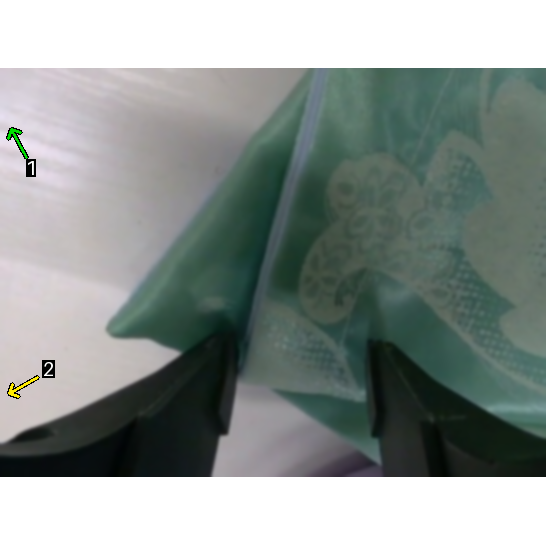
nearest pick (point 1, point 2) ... point 1
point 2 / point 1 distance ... 10 centimeters
